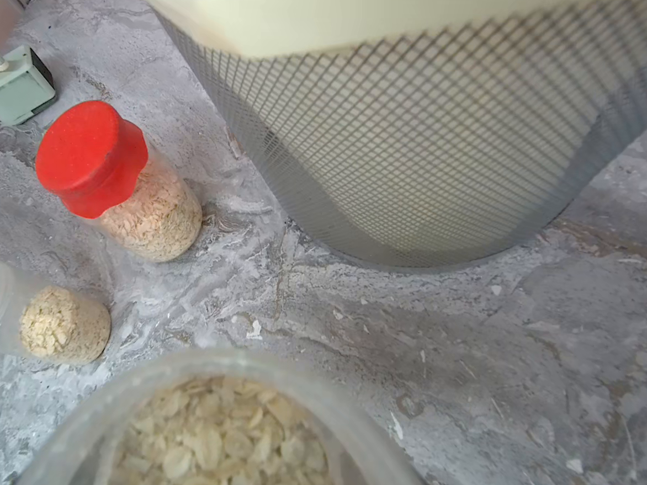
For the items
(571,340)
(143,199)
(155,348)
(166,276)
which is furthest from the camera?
(166,276)

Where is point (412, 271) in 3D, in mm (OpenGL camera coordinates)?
(56, -18, -281)

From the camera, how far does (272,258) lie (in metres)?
0.296

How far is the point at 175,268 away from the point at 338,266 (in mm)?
138

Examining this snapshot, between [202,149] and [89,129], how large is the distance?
0.489ft

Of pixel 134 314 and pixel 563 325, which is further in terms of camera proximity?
pixel 134 314

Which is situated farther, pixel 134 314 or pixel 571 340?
pixel 134 314

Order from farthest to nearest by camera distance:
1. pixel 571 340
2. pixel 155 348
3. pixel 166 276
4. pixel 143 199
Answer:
pixel 166 276, pixel 155 348, pixel 571 340, pixel 143 199

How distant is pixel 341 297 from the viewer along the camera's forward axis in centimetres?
27.9

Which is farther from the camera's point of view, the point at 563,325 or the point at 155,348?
the point at 155,348

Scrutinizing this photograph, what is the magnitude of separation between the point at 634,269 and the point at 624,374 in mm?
56

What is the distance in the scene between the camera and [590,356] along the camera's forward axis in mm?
253

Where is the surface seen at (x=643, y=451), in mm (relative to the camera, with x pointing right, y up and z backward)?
(149, -94, -237)

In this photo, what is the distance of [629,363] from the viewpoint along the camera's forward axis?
0.823 ft

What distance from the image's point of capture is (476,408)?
0.249 meters

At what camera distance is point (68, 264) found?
12.76 inches

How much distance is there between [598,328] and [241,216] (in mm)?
233

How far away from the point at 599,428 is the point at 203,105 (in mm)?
364

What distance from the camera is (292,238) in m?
0.300

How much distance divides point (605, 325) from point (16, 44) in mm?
773

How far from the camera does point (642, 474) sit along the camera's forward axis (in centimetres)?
23.4

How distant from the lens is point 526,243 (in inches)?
10.91

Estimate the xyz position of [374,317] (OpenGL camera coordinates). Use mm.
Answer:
(30, -47, -272)
